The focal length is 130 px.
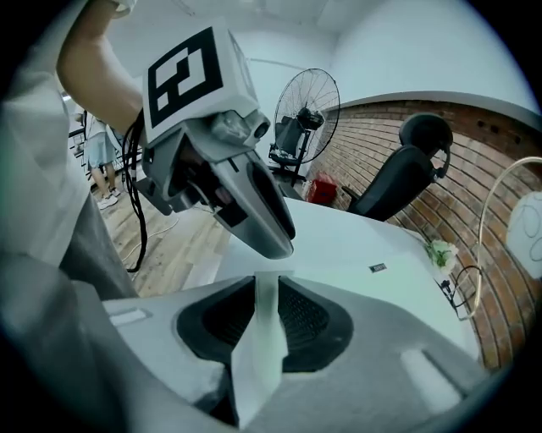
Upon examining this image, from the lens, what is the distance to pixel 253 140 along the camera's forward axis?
124mm

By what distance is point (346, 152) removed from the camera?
1.22 m

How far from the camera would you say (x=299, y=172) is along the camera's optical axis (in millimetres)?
2654

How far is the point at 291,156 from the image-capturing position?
7.191ft

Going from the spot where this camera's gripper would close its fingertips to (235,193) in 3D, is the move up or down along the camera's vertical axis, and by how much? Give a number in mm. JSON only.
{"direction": "up", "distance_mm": 72}

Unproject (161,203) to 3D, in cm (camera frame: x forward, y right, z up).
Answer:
(12.1, -12.0, 1.6)

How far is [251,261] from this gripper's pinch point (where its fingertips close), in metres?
0.08

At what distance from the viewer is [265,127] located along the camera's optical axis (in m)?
0.12

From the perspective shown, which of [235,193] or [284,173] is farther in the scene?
[284,173]

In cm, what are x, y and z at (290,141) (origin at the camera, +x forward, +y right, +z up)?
(211.6, 40.4, 138.4)

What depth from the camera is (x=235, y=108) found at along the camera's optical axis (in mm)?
87

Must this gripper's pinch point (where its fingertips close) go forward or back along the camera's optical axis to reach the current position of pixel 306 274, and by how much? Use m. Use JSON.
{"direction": "forward", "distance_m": 0.076}

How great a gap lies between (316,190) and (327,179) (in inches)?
7.75

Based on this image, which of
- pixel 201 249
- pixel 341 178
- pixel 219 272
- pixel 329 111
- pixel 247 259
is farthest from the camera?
pixel 329 111

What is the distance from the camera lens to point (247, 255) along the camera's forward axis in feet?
0.63

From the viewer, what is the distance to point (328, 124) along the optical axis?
1.78 meters

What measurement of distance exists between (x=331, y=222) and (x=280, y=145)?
231.7 centimetres

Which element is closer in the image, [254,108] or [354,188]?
[254,108]

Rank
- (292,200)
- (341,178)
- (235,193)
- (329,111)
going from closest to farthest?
(235,193) < (292,200) < (341,178) < (329,111)

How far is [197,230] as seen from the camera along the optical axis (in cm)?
100.9

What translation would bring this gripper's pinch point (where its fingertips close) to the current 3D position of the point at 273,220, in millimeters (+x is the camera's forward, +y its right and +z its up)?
(12, 13, 51)

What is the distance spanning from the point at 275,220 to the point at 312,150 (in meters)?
2.71

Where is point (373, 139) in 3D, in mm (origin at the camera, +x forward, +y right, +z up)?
(805, 896, 660)

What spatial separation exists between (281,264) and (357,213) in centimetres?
35.3

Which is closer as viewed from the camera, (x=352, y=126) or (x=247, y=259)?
(x=247, y=259)

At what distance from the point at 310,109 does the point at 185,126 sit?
1.14 meters

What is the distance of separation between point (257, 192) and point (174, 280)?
902 millimetres
